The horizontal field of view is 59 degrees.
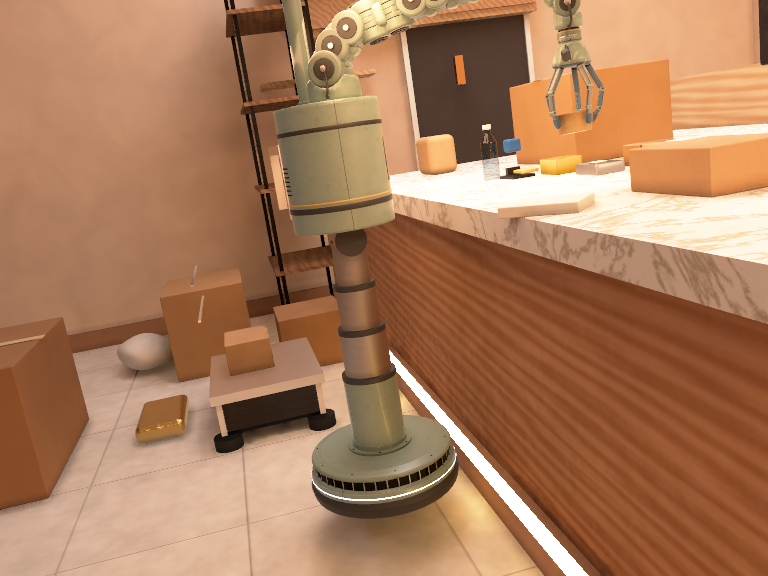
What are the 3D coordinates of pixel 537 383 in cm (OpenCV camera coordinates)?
(38.4, 23.9, 171.2)

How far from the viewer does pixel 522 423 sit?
6.135 ft

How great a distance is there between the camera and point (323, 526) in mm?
2179

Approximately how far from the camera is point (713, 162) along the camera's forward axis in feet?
4.428

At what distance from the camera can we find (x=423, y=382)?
292.2 centimetres

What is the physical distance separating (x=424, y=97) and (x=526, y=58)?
862 mm

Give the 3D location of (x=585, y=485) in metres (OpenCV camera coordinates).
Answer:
(0.457, 0.448, 1.553)

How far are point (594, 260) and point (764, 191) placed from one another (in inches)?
16.50

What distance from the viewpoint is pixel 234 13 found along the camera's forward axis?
3.801 meters

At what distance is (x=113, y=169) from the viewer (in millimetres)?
4758

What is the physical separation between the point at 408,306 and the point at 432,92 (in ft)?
8.749

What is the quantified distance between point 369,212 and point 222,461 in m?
1.437

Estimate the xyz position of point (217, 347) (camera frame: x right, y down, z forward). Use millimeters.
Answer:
(-940, 336, 3864)

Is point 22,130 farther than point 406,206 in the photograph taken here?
Yes

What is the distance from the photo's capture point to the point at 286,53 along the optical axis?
4.881 meters

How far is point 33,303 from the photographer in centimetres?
479.5

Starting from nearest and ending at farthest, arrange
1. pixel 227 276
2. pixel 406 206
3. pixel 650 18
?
1. pixel 406 206
2. pixel 227 276
3. pixel 650 18

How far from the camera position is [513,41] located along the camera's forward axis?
16.993 ft

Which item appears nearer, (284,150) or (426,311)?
(284,150)

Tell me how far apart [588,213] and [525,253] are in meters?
0.248

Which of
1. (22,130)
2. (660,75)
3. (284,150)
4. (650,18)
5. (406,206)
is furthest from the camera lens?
(650,18)

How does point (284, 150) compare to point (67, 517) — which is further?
point (67, 517)

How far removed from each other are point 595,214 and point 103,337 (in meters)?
4.328
